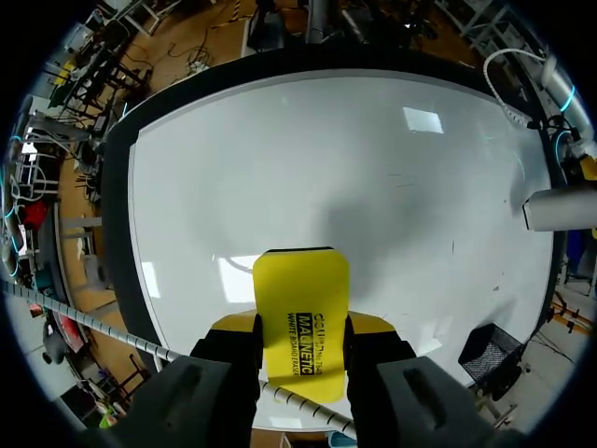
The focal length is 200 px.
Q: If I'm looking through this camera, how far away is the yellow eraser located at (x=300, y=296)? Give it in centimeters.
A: 9.2 centimeters
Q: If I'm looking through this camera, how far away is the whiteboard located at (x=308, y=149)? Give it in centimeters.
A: 19.8 centimeters
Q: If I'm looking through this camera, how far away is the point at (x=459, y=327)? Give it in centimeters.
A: 19.6 centimeters
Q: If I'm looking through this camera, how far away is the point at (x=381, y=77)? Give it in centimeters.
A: 18.5 centimeters
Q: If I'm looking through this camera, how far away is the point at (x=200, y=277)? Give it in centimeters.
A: 21.5 centimeters
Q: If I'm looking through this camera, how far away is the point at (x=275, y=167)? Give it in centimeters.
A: 20.2 centimeters
